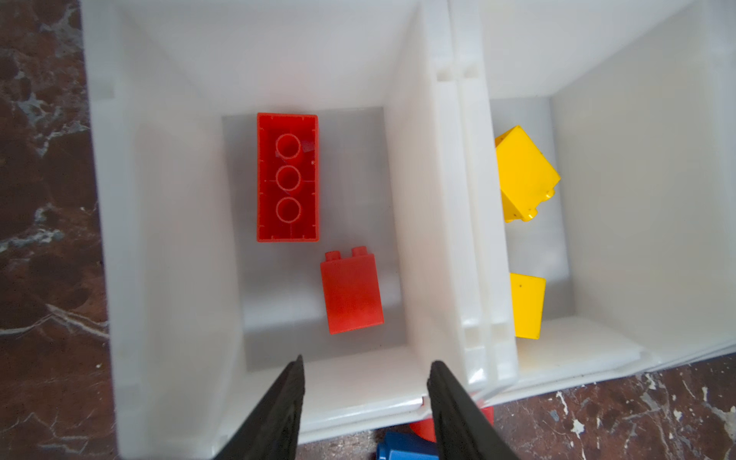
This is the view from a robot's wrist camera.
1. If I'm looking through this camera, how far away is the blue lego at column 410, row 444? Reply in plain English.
It's about 6.3 inches away.
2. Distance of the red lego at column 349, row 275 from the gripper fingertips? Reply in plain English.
About 2.4 inches.
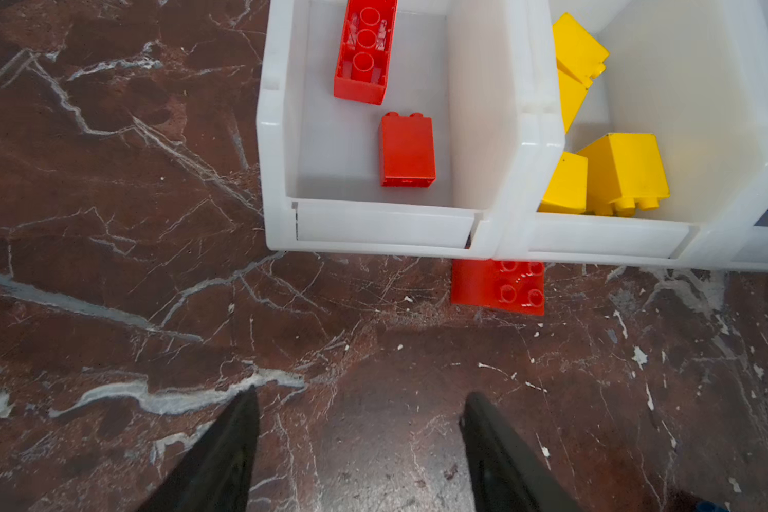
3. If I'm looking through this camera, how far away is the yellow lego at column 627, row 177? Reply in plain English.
It's about 8.0 inches away.
